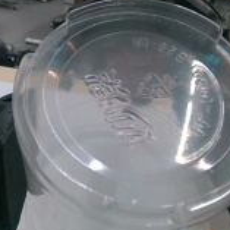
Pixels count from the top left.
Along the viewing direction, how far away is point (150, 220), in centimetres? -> 6.8 centimetres
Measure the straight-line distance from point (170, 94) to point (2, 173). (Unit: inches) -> 1.8 inches
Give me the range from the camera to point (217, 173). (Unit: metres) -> 0.072 metres
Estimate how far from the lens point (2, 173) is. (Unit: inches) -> 2.9 inches
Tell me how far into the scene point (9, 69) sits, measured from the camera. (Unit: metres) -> 0.639 metres
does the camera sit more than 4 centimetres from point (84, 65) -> yes
